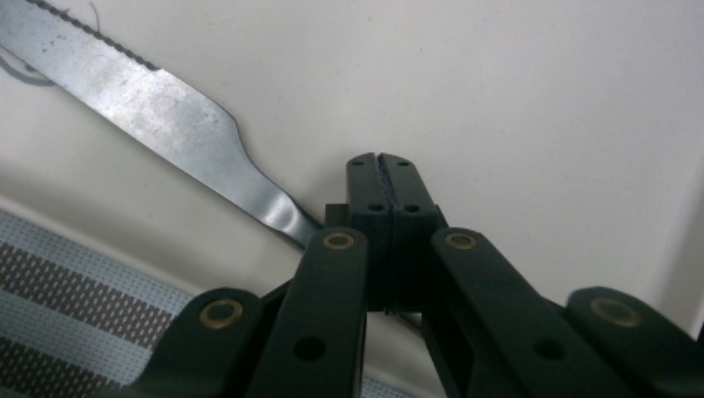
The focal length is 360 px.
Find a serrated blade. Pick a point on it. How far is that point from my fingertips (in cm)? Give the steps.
Where the fingertips would meet: pixel (384, 205), depth ≈ 11.2 cm
Serrated blade: pixel (141, 100), depth ≈ 10.0 cm
Forward = object depth − fingertip depth = 10.0 − 11.2 = -1.2 cm
Right of the fingertips ≈ -6.9 cm
Down from the fingertips ≈ -3.0 cm
Distance = √(forward² + right² + down²) = √((-1.2)² + (-6.9)² + (-3.0)²) = 7.6 cm
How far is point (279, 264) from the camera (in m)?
0.10
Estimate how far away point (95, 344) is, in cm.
9.8
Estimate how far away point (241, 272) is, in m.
0.10
